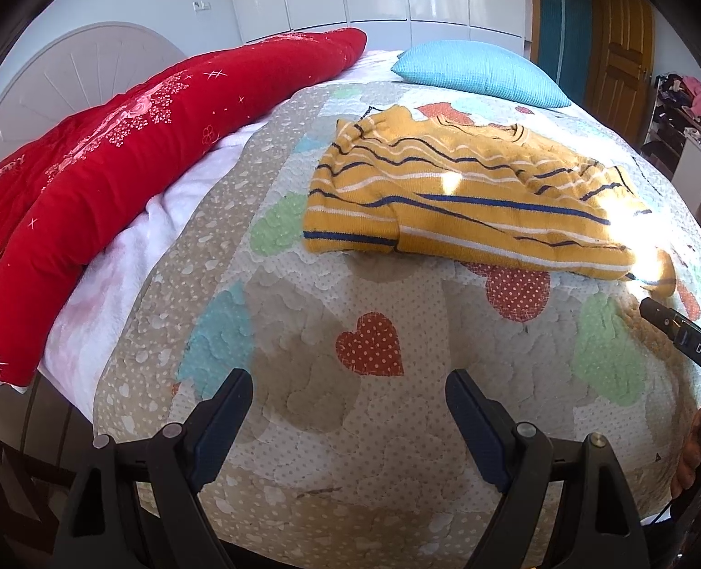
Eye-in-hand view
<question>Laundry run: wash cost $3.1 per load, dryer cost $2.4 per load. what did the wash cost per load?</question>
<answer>The wash cost $3.1 per load.</answer>
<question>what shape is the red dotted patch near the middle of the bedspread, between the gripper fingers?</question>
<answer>It's a heart.</answer>
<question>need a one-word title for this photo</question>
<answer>Bedroom</answer>
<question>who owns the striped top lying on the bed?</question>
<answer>Can't tell from the photo.</answer>
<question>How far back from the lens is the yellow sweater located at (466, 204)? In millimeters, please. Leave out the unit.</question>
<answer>206</answer>
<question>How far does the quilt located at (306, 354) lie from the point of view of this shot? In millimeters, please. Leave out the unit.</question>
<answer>165</answer>
